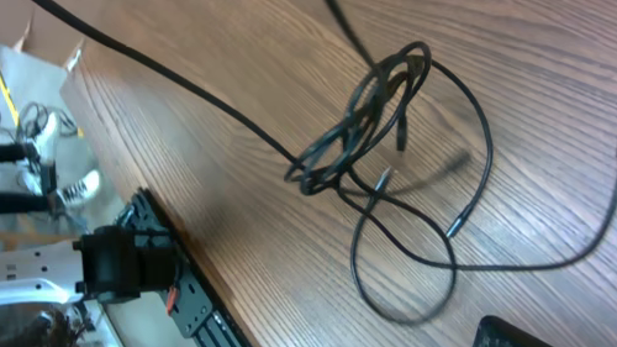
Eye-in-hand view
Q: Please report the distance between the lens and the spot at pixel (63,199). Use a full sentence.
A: The camera's distance to the spot at pixel (63,199) comes out to 83.4 in.
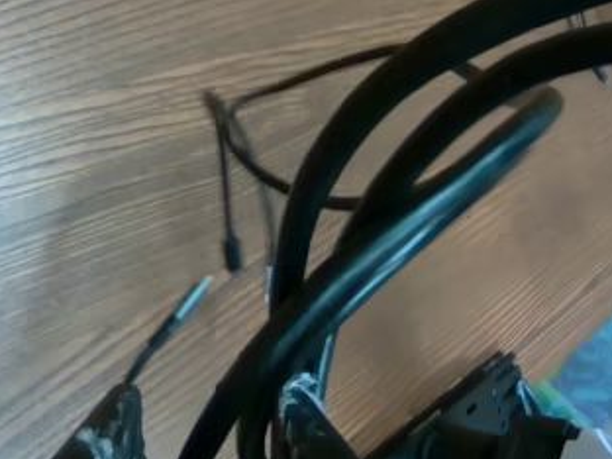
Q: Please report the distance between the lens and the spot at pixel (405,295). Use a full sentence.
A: The camera's distance to the spot at pixel (405,295) comes out to 24.8 in.
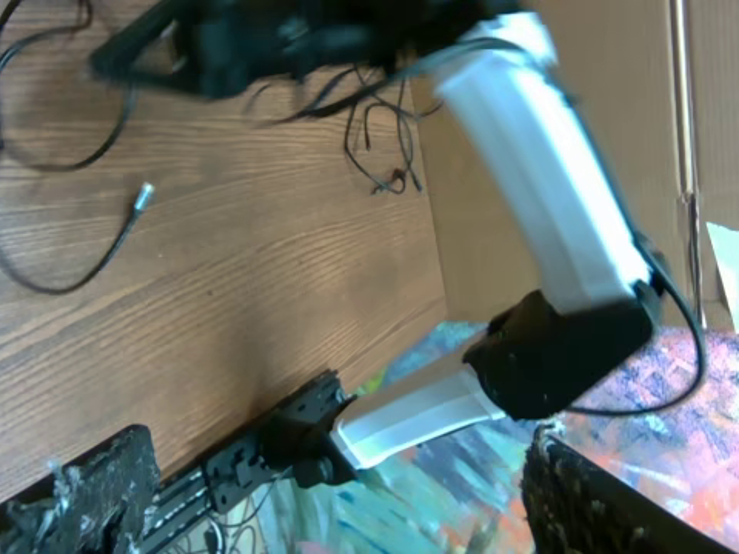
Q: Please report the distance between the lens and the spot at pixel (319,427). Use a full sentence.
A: The camera's distance to the spot at pixel (319,427) comes out to 20.1 in.
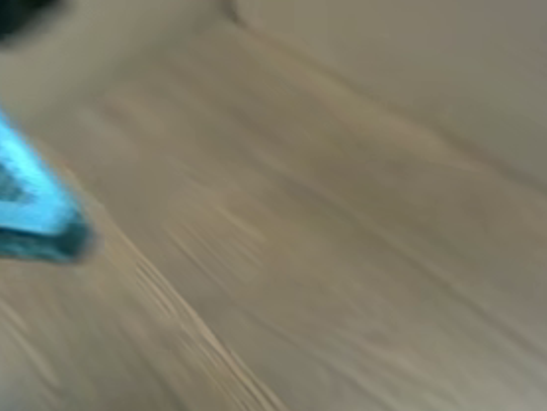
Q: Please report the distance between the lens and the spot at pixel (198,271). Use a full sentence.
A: The camera's distance to the spot at pixel (198,271) comes out to 29.1 in.
